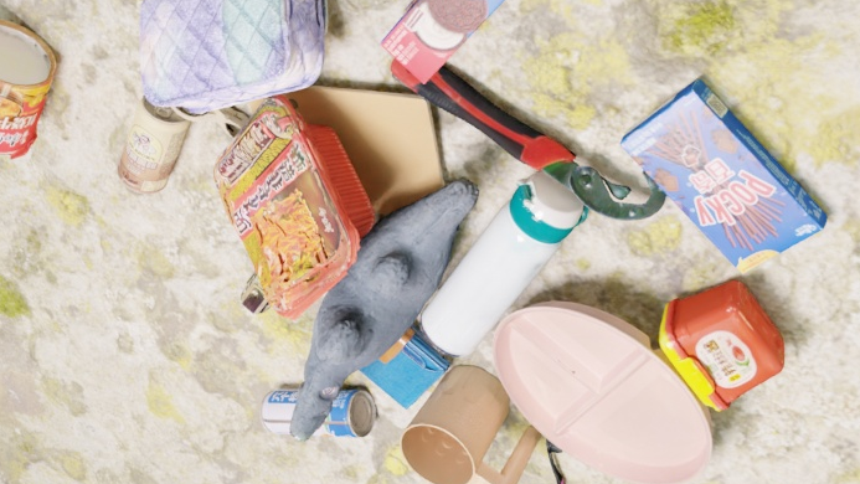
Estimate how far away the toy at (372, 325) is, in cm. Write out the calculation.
Opposite edges: (466, 179), (290, 431)
True span across the view ~ 30.3 cm
Apparent span = sqrt((466 - 290)**2 + (431 - 179)**2) = 307 px
Focal length ~ 1140 px
Distance from the camera = focal length * true span / apparent span = 1140 * 30.3 / 307 = 112.5 cm
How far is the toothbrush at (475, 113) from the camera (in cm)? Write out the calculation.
Opposite edges: (398, 61), (555, 163)
True span across the view ~ 17.1 cm
Apparent span = sqrt((555 - 398)**2 + (163 - 61)**2) = 187 px
Distance from the camera = focal length * true span / apparent span = 1140 * 17.1 / 187 = 104.2 cm
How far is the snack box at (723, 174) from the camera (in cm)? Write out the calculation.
Opposite edges: (658, 109), (788, 248)
True span across the view ~ 15.8 cm
Apparent span = sqrt((788 - 658)**2 + (248 - 109)**2) = 190 px
Distance from the camera = focal length * true span / apparent span = 1140 * 15.8 / 190 = 94.8 cm
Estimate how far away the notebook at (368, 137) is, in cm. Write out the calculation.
Opposite edges: (316, 85), (408, 205)
True span across the view ~ 15.0 cm
Apparent span = sqrt((408 - 316)**2 + (205 - 85)**2) = 151 px
Distance from the camera = focal length * true span / apparent span = 1140 * 15.0 / 151 = 113.2 cm
